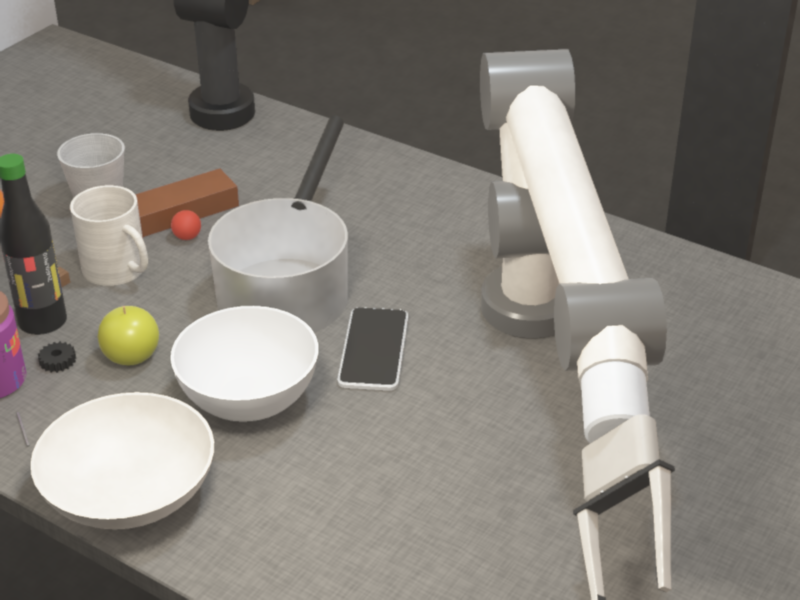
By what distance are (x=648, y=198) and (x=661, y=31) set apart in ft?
2.80

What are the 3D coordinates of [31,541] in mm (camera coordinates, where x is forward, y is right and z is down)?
(2350, -625, 409)

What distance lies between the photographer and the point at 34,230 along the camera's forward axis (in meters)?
1.61

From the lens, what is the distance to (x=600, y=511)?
1.35 metres

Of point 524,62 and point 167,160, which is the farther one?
point 167,160

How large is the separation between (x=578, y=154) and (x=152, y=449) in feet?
1.89

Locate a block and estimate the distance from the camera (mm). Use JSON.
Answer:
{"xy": [186, 196], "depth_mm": 1877}

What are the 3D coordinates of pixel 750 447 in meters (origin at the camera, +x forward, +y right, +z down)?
(1.532, 0.387, 0.163)

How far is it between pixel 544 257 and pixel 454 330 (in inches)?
5.83

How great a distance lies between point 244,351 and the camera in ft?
5.37

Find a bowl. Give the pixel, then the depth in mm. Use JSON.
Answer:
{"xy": [245, 362], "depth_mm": 1635}

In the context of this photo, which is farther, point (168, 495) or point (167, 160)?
point (167, 160)

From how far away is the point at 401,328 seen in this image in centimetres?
168.9

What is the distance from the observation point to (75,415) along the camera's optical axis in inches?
59.32

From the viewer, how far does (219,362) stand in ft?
5.33

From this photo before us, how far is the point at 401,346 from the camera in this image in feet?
5.45

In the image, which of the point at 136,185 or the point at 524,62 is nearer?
the point at 524,62

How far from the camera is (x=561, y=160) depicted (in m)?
1.54

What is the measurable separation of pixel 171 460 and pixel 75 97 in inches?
33.76
